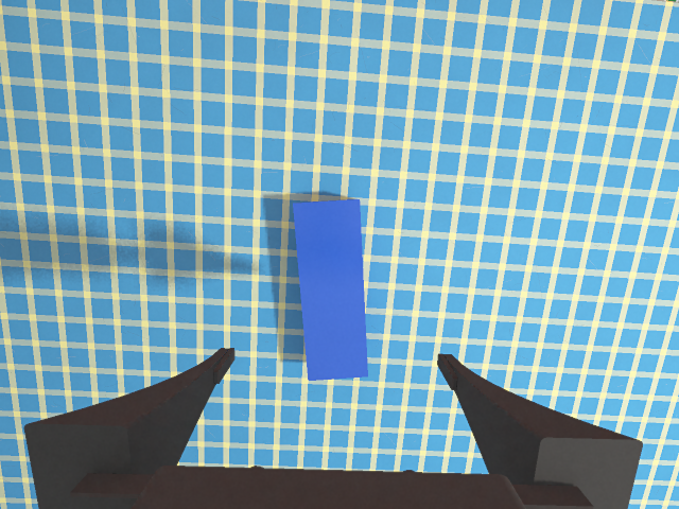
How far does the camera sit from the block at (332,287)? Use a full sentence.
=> The camera's distance to the block at (332,287) comes out to 22.6 cm.
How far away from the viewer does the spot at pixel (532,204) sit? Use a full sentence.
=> The distance from the camera to the spot at pixel (532,204) is 24.6 cm.
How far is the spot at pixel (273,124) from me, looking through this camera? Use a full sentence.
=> The spot at pixel (273,124) lies at roughly 23.0 cm from the camera.
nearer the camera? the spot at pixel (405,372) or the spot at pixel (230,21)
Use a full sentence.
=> Of the spot at pixel (405,372) and the spot at pixel (230,21), the one in front from the camera's view is the spot at pixel (230,21).
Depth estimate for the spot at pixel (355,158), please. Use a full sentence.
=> The camera is separated from the spot at pixel (355,158) by 23.6 cm.
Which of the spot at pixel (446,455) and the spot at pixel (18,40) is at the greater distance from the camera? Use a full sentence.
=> Of the two, the spot at pixel (446,455) and the spot at pixel (18,40), the farther is the spot at pixel (446,455).
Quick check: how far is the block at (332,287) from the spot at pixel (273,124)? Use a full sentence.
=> The direct distance between the block at (332,287) and the spot at pixel (273,124) works out to 12.8 cm.
